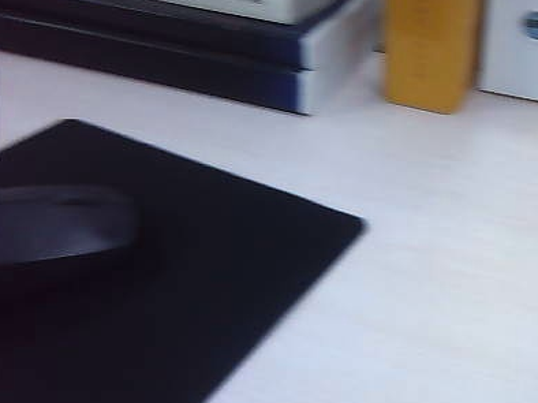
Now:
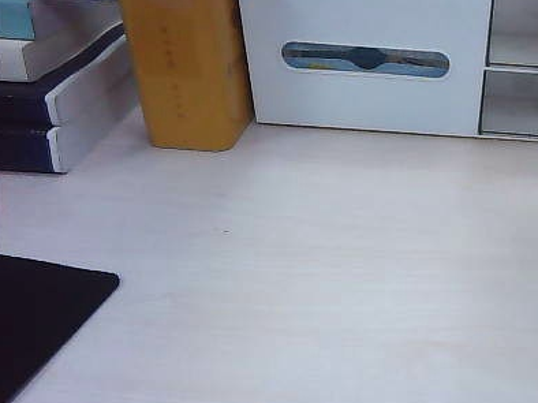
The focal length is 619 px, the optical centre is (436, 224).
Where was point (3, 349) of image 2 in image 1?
[269, 272]
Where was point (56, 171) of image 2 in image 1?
[303, 112]
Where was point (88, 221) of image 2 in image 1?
[332, 165]
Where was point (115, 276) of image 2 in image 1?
[360, 220]
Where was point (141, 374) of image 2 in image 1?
[392, 321]
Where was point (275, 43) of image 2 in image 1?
[519, 10]
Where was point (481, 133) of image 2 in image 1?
out of view
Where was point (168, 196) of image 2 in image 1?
[402, 151]
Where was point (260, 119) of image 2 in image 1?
[483, 87]
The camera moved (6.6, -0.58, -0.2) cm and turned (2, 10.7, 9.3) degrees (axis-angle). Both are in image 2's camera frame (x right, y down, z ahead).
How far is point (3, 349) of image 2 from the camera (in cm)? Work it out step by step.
Same point in image 1: (269, 272)
Lens distortion: small
Without the rotation = (269, 272) rotated by (-2, -10.7, -9.3) degrees = (149, 336)
Shift in x = 149 − 3 = 146 px
Pixels from centre = 149 − 436 = -287 px
Depth = (focal length × move right − pixels from centre × move ahead) / shift = (619 × 6.6 − (-287) × (-0.2)) / 146 = (4085.4 − 57.4) / 146 = 4028 / 146 = 27.6 cm
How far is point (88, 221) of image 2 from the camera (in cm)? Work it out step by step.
Same point in image 1: (332, 165)
Lens distortion: small
Without the rotation = (332, 165) rotated by (-2, -10.7, -9.3) degrees = (202, 212)
Shift in x = 202 − 88 = 114 px
Pixels from centre = 202 − 436 = -234 px
Depth = (focal length × move right − pixels from centre × move ahead) / shift = (619 × 6.6 − (-234) × (-0.2)) / 114 = (4085.4 − 46.8) / 114 = 4038.6 / 114 = 35.4 cm
